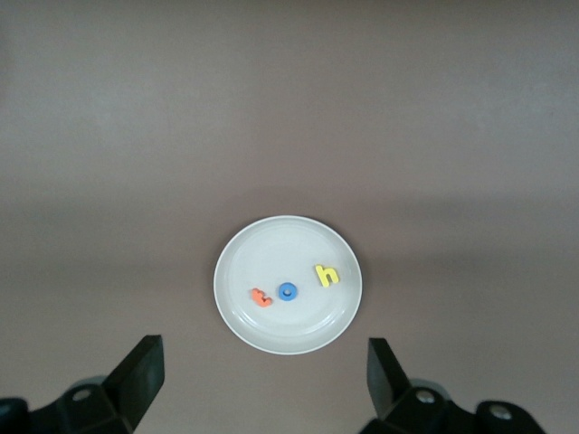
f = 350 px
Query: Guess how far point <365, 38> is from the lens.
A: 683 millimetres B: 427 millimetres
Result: B
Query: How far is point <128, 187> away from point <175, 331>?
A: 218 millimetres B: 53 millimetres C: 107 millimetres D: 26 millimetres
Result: A
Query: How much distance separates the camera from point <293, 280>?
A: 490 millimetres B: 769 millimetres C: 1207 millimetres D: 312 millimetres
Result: A
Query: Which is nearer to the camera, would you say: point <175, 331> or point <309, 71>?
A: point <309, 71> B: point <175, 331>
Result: A
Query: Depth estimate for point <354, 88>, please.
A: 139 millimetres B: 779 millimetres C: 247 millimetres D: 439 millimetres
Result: D
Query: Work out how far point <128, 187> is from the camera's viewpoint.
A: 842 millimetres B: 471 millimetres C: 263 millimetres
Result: B
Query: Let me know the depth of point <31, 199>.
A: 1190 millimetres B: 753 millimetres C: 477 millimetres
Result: C
